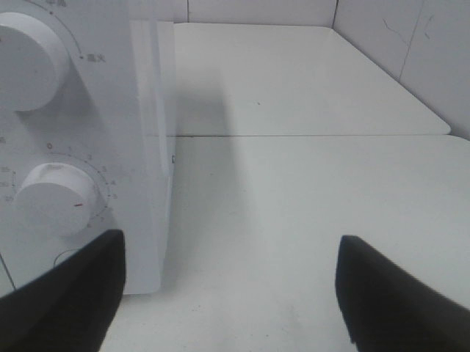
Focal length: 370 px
1. Is the numbered dial located at (34, 59) leftward or rightward of the gripper?
A. right B. left
B
2. The numbered dial located at (34, 59) — how far ahead of the fingertips along the approach axis?
A. 12 centimetres B. 8 centimetres C. 5 centimetres
C
